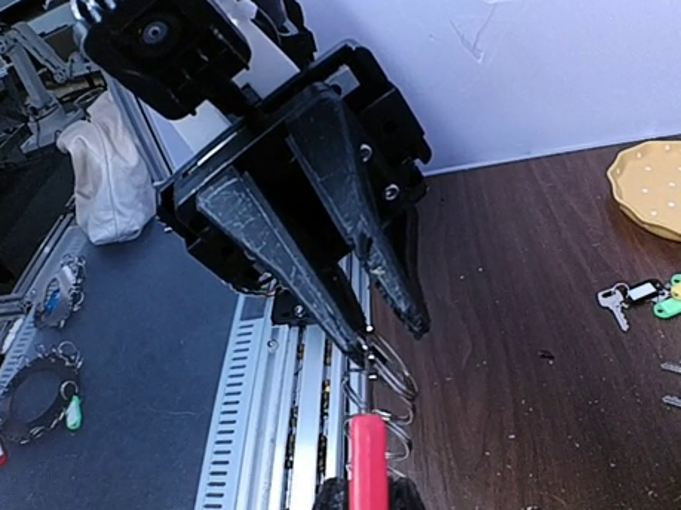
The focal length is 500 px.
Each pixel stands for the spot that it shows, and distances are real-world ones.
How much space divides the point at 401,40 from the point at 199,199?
1.822 feet

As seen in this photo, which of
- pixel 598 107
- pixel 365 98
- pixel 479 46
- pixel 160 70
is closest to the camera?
pixel 160 70

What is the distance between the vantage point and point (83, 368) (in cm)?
55.8

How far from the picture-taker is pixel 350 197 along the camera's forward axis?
0.144 m

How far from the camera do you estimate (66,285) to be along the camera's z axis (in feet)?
2.261

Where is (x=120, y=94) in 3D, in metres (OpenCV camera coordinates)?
(-0.328, -0.234, 0.673)

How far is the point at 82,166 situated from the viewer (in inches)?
26.93

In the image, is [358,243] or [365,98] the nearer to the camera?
[358,243]

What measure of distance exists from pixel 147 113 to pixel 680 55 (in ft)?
2.702

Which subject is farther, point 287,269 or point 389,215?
point 389,215

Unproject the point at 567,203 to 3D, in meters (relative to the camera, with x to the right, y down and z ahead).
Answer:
(0.277, -0.061, 0.571)

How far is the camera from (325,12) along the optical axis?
2.010 ft

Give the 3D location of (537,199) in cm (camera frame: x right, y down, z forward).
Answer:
(24.5, -6.8, 59.1)

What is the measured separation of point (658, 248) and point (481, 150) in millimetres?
332

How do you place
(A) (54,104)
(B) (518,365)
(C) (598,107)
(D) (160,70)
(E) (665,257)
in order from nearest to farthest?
1. (D) (160,70)
2. (B) (518,365)
3. (E) (665,257)
4. (C) (598,107)
5. (A) (54,104)

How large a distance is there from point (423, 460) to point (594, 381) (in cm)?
16.4

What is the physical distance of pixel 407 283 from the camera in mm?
145

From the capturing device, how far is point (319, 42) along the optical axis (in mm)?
641

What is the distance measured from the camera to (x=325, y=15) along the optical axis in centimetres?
61.6

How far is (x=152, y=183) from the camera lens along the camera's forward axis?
2.474 feet

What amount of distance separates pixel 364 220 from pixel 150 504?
0.401 m

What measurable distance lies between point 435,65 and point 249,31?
1.802 feet

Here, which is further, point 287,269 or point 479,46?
point 479,46
